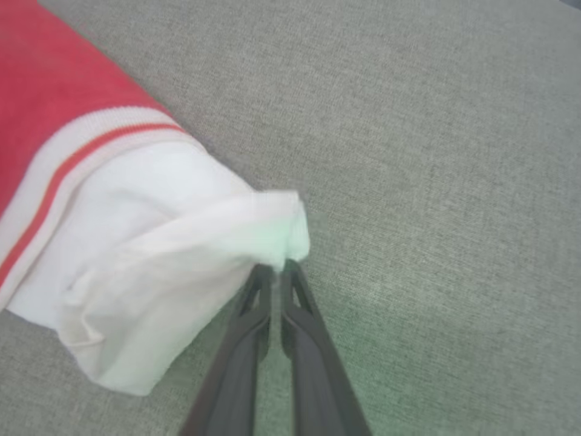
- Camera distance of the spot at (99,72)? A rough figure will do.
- around 12 centimeters
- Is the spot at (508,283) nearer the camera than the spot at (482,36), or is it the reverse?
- the spot at (508,283)
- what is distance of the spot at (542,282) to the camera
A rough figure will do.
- around 15 centimeters
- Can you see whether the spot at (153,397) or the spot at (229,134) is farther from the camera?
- the spot at (229,134)
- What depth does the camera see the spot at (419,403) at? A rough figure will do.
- around 12 centimeters
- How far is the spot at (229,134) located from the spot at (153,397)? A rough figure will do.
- around 12 centimeters
